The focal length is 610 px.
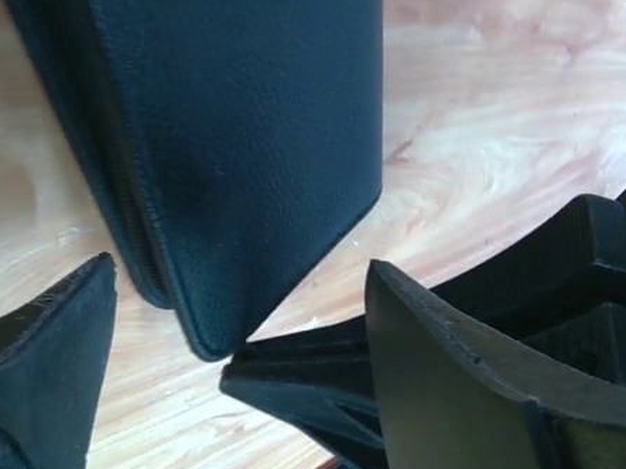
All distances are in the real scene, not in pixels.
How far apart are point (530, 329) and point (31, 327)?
0.365ft

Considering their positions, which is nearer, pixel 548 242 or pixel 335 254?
pixel 548 242

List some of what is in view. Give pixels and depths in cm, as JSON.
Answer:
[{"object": "black zip case", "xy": [243, 69], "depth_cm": 15.8}]

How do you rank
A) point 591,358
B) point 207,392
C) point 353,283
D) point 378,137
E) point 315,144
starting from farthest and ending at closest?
point 353,283
point 207,392
point 378,137
point 315,144
point 591,358

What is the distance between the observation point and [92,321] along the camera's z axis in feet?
0.397

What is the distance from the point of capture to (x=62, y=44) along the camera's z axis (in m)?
0.128

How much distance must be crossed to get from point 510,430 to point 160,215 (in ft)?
0.325

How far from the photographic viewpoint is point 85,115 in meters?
0.141

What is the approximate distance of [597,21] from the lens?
37.0cm

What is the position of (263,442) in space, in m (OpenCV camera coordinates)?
(-0.025, 0.103, 0.309)

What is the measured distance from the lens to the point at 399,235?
0.310 meters

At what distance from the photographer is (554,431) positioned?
65 mm

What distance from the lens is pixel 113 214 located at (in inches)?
6.41

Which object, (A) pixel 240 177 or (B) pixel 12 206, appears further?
(A) pixel 240 177

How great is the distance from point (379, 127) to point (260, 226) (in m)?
0.069

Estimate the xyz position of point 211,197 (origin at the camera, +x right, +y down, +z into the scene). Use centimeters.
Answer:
(-2.7, -1.0, 16.1)

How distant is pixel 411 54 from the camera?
246 millimetres

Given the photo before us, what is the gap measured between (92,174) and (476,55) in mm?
197
